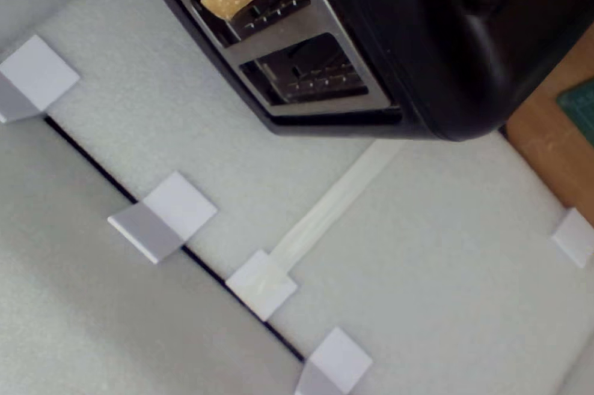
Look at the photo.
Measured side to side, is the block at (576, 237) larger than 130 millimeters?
no

